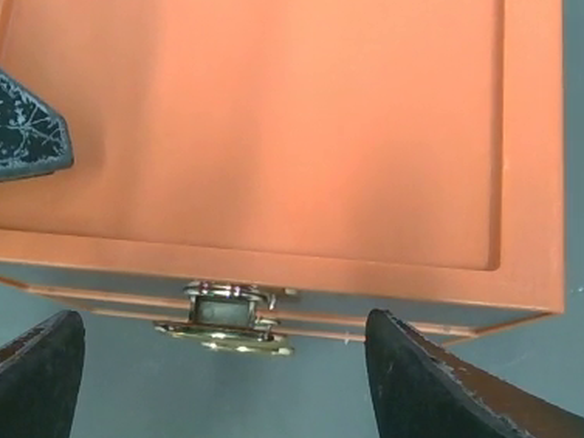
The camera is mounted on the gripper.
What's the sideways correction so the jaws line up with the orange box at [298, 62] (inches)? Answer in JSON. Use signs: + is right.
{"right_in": 0.8}
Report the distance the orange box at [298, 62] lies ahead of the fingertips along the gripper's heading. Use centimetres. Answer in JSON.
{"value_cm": 5.8}
